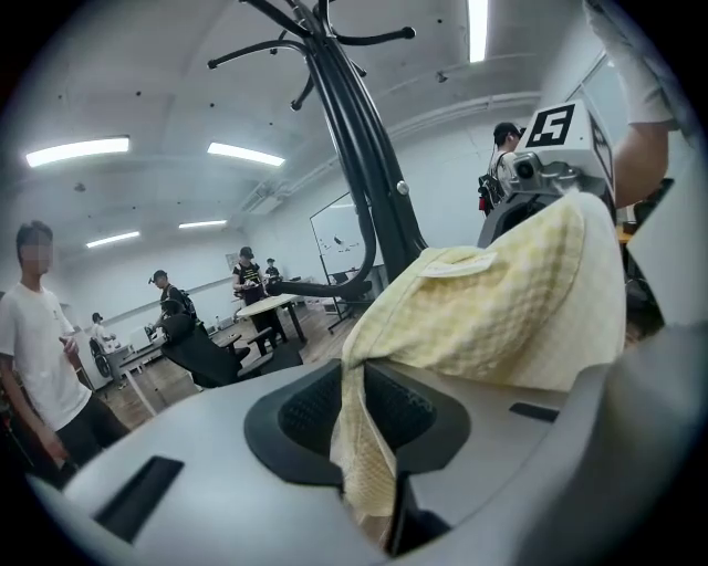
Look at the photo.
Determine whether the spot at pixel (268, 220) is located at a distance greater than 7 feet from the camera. Yes.
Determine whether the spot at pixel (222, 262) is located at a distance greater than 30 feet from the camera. No.
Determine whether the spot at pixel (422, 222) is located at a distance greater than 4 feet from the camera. Yes.
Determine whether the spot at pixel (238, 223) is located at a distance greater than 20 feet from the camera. No.
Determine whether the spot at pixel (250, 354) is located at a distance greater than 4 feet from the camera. Yes.
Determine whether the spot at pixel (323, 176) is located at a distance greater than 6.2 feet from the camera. Yes.
